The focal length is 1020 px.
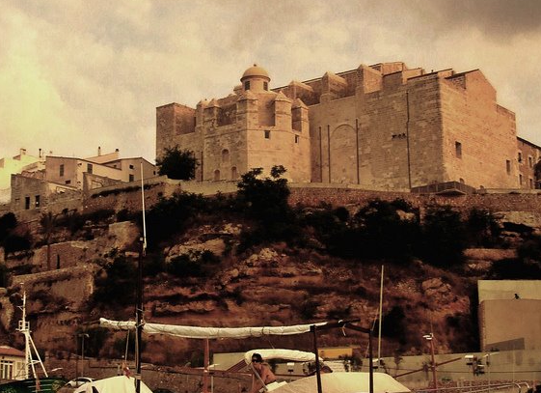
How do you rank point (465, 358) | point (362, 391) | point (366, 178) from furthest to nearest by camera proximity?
point (366, 178) → point (465, 358) → point (362, 391)

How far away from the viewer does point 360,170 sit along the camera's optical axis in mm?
65198

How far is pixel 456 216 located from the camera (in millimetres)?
57646

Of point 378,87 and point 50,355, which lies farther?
point 378,87

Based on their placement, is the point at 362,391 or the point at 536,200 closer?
the point at 362,391

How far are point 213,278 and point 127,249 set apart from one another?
725cm

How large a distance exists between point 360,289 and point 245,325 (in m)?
6.23

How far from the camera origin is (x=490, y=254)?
186ft

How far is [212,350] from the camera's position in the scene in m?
50.7

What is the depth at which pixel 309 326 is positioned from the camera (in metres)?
24.0

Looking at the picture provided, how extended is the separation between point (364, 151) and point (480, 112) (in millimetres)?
7950

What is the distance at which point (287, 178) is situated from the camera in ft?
212

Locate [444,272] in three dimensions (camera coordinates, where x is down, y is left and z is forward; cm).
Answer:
(404, -921, 5508)

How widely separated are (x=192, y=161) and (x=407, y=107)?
1410 centimetres

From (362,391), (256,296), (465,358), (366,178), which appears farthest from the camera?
(366,178)

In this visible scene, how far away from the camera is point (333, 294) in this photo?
5282 cm

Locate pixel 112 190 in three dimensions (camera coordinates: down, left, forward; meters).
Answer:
(-0.36, 9.94, 63.99)

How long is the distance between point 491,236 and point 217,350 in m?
17.6

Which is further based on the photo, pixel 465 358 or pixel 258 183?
pixel 258 183

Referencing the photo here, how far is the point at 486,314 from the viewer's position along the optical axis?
50.3 m

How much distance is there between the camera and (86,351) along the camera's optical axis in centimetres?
5314

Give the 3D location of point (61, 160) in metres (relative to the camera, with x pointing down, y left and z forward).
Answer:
(-2.62, 15.39, 74.68)

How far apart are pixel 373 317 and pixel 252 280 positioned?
6699mm
